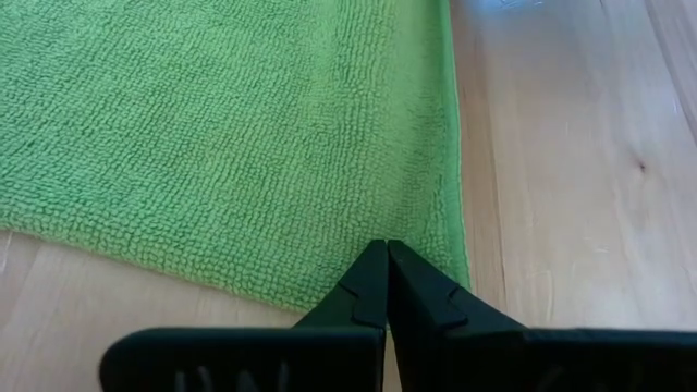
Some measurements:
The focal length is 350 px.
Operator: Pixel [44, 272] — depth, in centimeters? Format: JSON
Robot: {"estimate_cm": 9.4}
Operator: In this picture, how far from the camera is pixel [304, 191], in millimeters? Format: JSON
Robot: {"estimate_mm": 114}
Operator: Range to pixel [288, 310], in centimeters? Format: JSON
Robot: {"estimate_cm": 10.1}
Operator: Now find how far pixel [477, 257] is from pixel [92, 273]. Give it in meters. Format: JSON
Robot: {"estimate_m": 0.114}
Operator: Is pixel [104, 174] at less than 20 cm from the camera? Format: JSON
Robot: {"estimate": true}
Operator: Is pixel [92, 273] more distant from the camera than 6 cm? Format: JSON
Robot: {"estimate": true}
